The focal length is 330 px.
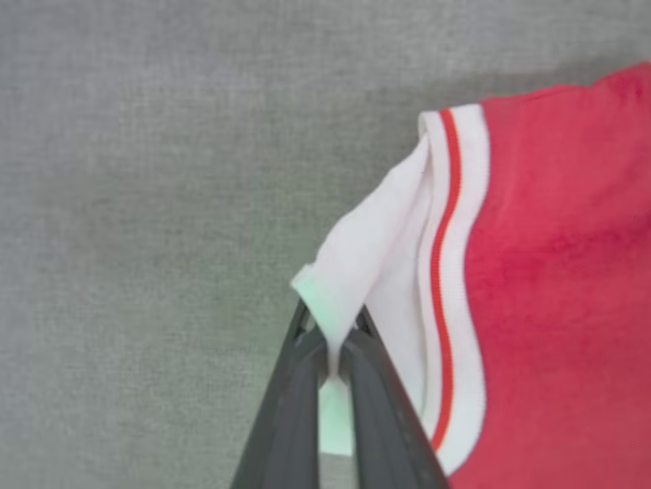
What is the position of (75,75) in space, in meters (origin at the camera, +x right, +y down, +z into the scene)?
(-0.107, -0.072, 0.139)

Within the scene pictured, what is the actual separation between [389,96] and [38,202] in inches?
6.29

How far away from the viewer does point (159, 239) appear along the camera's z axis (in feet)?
0.470

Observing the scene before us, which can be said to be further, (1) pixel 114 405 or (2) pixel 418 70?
(1) pixel 114 405

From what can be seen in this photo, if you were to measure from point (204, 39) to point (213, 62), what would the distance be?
0.010 m

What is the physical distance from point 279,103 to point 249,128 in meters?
0.016

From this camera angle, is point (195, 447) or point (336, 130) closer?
point (336, 130)

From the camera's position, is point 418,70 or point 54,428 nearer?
point 418,70

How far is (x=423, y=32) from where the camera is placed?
0.389 ft

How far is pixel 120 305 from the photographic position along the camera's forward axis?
150mm

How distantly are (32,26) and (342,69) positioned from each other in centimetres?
14.0

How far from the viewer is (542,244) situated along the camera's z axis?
11.5cm

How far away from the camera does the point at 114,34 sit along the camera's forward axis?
13.5 centimetres

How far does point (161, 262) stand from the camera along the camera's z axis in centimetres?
14.5

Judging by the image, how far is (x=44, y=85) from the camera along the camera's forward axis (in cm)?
14.1

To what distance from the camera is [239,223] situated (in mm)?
138

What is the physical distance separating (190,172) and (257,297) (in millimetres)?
58

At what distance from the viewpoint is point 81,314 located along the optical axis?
0.154 meters

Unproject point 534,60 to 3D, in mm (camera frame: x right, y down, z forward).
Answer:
(76, -67, 114)

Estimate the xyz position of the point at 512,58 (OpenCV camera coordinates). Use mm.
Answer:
(68, -68, 115)

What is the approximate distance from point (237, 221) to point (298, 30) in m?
0.078
